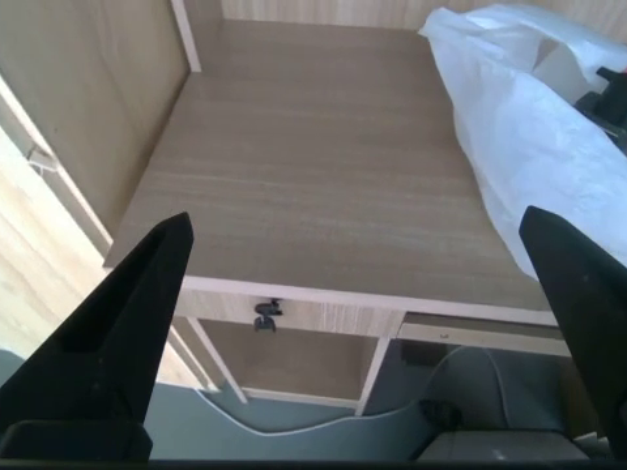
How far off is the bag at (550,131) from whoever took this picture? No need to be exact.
approx. 0.34 m
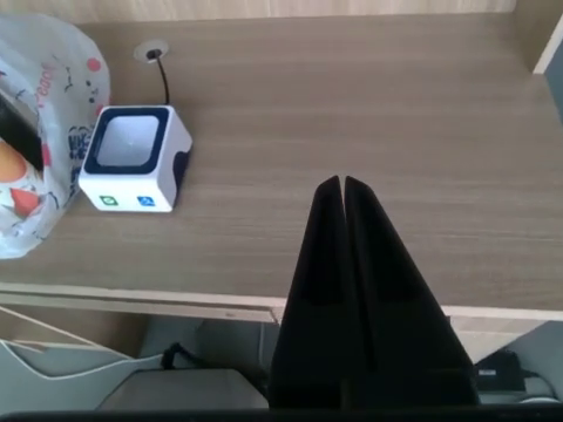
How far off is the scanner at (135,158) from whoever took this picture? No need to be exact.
approx. 0.43 m
